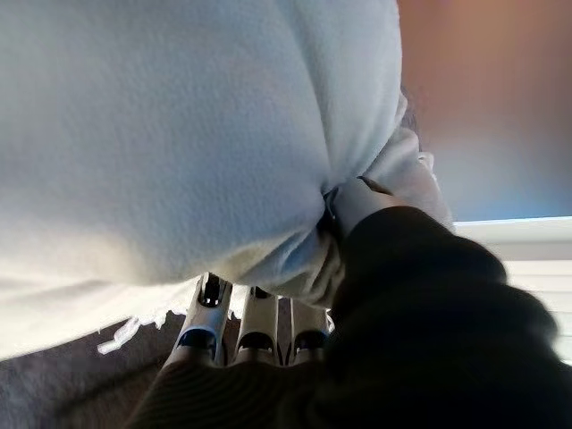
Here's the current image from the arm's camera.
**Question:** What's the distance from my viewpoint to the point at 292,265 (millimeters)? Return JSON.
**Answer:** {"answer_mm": 78}

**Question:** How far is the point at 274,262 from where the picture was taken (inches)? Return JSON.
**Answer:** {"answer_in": 3.0}

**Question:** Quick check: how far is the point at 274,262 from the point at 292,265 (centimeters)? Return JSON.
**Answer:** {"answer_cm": 0.5}

